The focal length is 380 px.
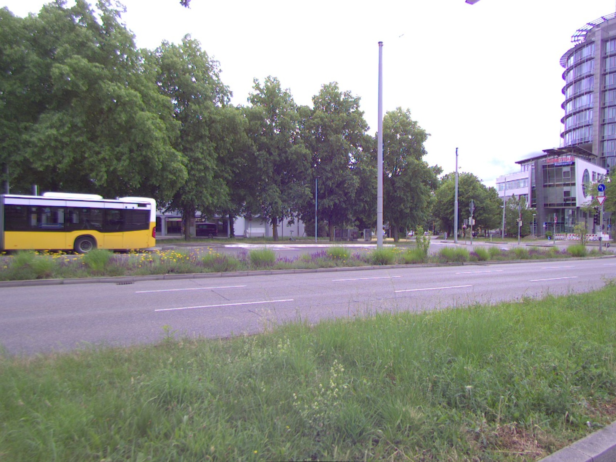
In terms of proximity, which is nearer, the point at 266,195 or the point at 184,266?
the point at 184,266

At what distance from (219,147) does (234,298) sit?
79.7 feet

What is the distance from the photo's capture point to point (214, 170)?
31.9 meters

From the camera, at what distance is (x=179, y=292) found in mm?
9383

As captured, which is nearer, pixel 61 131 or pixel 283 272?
pixel 283 272

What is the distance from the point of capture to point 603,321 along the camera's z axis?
5.02 metres

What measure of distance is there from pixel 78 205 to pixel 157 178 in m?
5.28

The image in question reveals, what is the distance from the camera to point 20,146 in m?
22.2

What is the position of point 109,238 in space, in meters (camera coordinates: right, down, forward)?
(-10.68, 0.39, 20.63)

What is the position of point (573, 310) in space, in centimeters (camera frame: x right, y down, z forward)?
(421, 122, 591)

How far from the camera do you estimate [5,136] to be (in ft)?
71.5

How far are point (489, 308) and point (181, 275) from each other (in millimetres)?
10698

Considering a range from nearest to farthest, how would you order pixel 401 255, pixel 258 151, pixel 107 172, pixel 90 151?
1. pixel 401 255
2. pixel 90 151
3. pixel 107 172
4. pixel 258 151

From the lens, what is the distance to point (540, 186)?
73401 mm

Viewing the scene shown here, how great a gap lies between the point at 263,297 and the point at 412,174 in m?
34.0

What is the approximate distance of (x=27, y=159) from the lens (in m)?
23.3

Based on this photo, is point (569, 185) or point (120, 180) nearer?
point (120, 180)

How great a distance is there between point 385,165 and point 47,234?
29731 mm

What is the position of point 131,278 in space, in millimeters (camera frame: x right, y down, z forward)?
(-5888, 1510, 12774)

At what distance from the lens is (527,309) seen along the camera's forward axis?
601cm

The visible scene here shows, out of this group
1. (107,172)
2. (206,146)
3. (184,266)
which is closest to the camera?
(184,266)

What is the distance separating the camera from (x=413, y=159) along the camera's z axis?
37.0 m

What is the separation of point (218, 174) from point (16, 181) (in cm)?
1449
